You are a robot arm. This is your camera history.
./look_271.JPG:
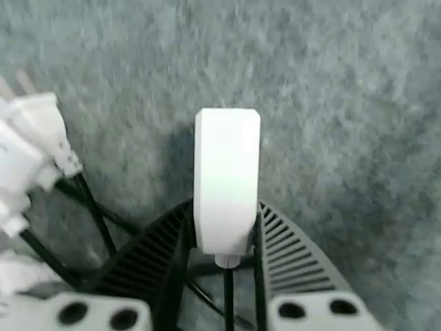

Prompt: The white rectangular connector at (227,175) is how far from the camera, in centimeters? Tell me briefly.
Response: Roughly 10.5 centimetres.

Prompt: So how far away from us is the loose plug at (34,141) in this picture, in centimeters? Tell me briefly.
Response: Maybe 14.3 centimetres.

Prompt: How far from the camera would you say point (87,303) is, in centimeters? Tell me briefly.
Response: Around 7.3 centimetres.

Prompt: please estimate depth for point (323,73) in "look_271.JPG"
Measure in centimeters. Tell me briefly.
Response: 12.6 centimetres, roughly.

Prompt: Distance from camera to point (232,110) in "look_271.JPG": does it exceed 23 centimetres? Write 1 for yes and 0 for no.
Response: 0

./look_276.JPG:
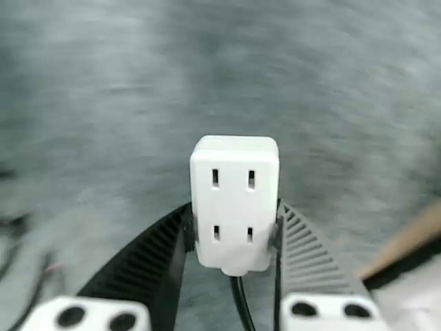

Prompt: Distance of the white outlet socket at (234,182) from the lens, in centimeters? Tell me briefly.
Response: 10.8 centimetres.

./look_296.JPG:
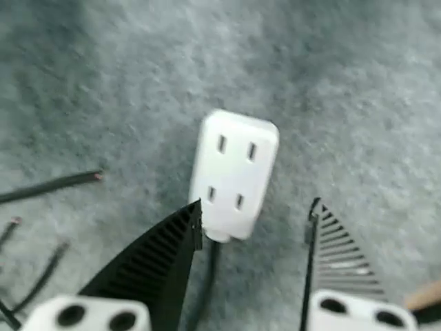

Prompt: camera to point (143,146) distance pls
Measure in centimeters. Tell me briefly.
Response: I'd estimate 14.5 centimetres.

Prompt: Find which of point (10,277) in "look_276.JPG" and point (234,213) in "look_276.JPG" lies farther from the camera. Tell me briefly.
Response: Farther: point (10,277) in "look_276.JPG"

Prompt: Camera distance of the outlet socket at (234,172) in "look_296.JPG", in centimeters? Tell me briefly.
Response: 12.2 centimetres or so.

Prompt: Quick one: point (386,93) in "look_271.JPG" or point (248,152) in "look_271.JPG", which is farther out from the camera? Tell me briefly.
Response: Point (386,93) in "look_271.JPG" is more distant.

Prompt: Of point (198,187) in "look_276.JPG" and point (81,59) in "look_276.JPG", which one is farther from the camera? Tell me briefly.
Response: Point (81,59) in "look_276.JPG" sits farther back.

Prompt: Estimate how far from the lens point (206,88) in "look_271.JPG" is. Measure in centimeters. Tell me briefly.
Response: About 13.5 centimetres.

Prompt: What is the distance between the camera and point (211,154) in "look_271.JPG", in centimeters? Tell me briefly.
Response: Estimated at 10.3 centimetres.

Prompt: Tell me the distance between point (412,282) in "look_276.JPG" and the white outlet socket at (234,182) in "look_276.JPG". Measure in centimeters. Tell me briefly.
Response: It's about 9.5 centimetres.

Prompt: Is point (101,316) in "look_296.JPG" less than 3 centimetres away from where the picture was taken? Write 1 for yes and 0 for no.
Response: 0

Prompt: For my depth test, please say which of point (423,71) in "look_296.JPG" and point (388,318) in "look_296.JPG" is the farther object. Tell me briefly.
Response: Point (423,71) in "look_296.JPG" is the more distant one.

